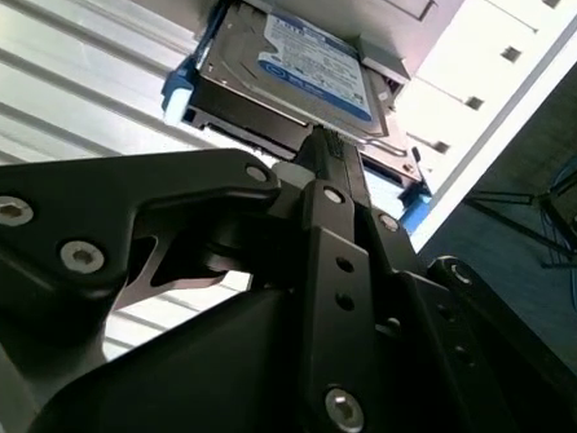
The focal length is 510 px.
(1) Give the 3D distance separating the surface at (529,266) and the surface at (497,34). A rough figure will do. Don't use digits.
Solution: Fifty-two inches.
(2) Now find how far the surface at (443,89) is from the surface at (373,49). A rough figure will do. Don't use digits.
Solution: Three inches.
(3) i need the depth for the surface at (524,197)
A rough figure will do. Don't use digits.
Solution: Fifty-two inches.
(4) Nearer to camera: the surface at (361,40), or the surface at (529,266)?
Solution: The surface at (361,40).
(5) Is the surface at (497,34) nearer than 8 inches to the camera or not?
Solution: No.
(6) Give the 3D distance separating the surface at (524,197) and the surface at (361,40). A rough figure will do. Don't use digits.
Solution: Forty-five inches.
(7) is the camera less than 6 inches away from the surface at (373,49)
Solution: No.
